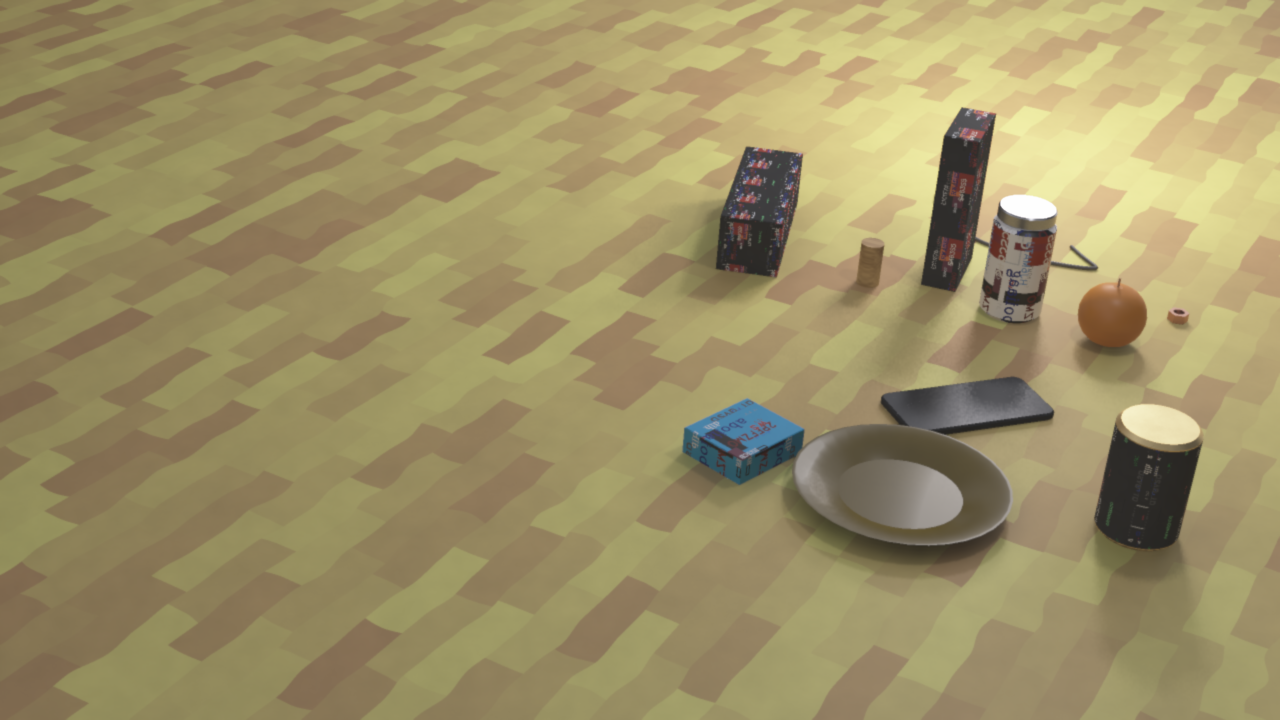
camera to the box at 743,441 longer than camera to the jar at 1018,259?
No.
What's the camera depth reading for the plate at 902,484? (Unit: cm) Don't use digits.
One hundred sixty-two centimetres.
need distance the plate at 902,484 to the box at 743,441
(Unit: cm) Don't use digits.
Fifteen centimetres.
